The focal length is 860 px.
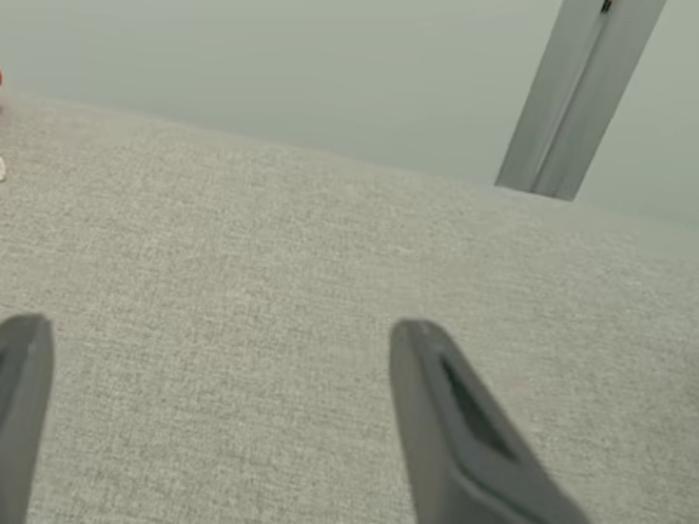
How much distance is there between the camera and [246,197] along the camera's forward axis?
1.307 feet

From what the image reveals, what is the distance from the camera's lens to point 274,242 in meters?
0.366

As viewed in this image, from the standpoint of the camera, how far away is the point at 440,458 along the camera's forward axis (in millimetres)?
89

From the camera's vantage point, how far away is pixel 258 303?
1.062 feet

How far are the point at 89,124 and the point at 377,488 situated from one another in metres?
0.274

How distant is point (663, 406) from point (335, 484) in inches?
5.42

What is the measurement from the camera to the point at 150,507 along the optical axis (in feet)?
0.760

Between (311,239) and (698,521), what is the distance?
180 mm

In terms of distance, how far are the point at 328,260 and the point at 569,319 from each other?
0.327 ft

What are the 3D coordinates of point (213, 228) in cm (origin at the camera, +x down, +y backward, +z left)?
(-1.4, -36.3, 5.8)

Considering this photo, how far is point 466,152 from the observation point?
2.619ft

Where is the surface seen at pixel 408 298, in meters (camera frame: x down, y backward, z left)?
(0.015, -0.350, -0.023)

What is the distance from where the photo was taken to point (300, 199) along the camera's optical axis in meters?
0.413

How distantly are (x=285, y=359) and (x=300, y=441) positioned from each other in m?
0.038

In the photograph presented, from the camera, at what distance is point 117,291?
30.9 cm

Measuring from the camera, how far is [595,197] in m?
0.825

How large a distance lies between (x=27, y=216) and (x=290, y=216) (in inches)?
4.64

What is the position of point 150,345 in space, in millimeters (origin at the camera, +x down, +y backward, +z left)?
(29, -287, 68)
